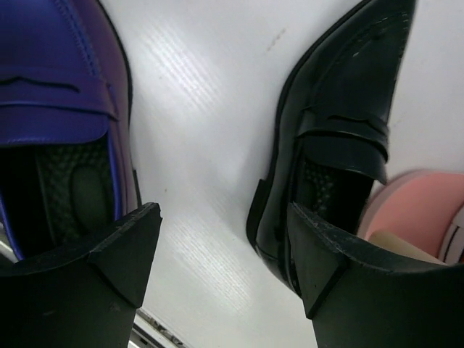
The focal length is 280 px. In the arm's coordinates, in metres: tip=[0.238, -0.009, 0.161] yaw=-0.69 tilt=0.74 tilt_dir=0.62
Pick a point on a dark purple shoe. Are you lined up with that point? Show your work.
Dark purple shoe: at (56, 40)
Spot straight below the gripper: (194, 168)
Offset right in the image ~ -0.099 m
Offset up in the image ~ 0.103 m
Image right, in the arm's axes = (cos(yaw), sin(yaw)) = (cos(-0.69), sin(-0.69)) = (0.771, -0.637)
Image up, in the arm's axes = (-sin(yaw), cos(yaw)) = (0.637, 0.771)
Move = offset right * image right + offset up * image up = -0.099 * (0.771, -0.637) + 0.103 * (0.637, 0.771) = (-0.011, 0.142) m
New position = tip + move = (0.238, -0.009) + (-0.011, 0.142) = (0.227, 0.133) m
Distance to move = sqrt((-0.011)**2 + 0.142**2) = 0.142 m
Lined up (within 0.02 m)? 0.142 >= 0.02, so no
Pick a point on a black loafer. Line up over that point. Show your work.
Black loafer: at (330, 154)
Spot straight below the gripper: (194, 168)
Offset right in the image ~ 0.103 m
Offset up in the image ~ 0.020 m
Image right, in the arm's axes = (cos(yaw), sin(yaw)) = (cos(-0.69), sin(-0.69)) = (0.771, -0.637)
Image up, in the arm's axes = (-sin(yaw), cos(yaw)) = (0.637, 0.771)
Move = offset right * image right + offset up * image up = 0.103 * (0.771, -0.637) + 0.020 * (0.637, 0.771) = (0.092, -0.050) m
New position = tip + move = (0.238, -0.009) + (0.092, -0.050) = (0.330, -0.059) m
Distance to move = sqrt(0.092**2 + (-0.050)**2) = 0.105 m
Lined up before the move (within 0.02 m)? 0.105 >= 0.02, so no
